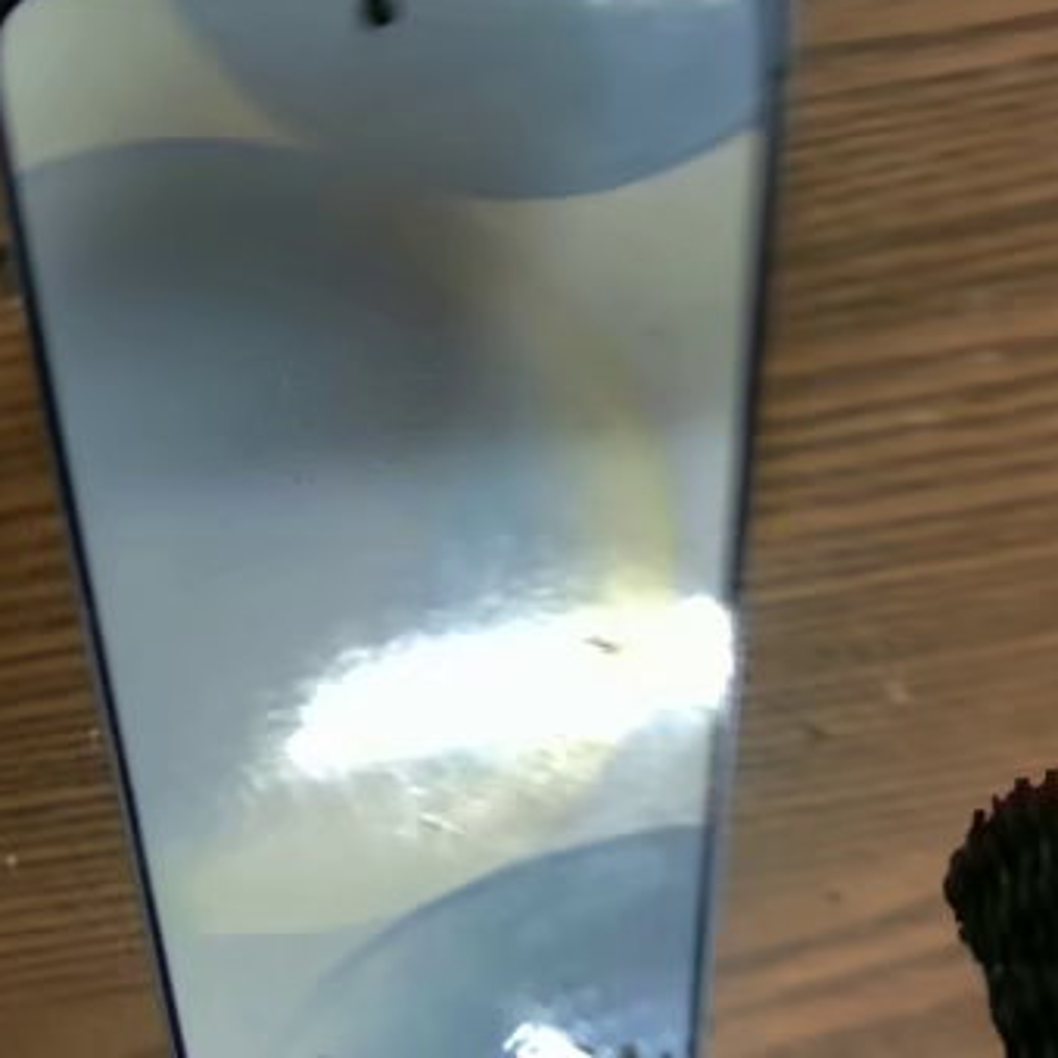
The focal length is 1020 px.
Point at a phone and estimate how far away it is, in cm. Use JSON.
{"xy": [387, 160], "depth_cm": 10.4}
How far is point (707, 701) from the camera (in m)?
0.130
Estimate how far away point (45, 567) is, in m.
0.121
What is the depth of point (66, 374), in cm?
11.2
